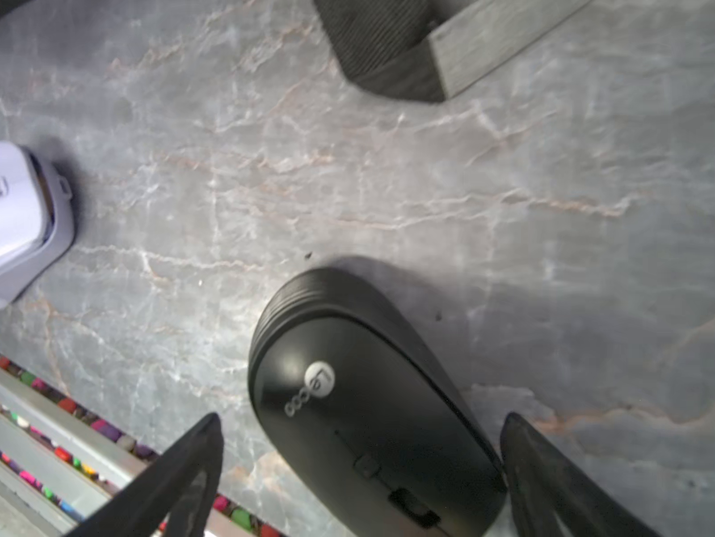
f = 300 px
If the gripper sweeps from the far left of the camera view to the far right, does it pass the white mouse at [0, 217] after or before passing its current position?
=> before
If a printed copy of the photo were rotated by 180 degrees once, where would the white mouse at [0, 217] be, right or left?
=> right
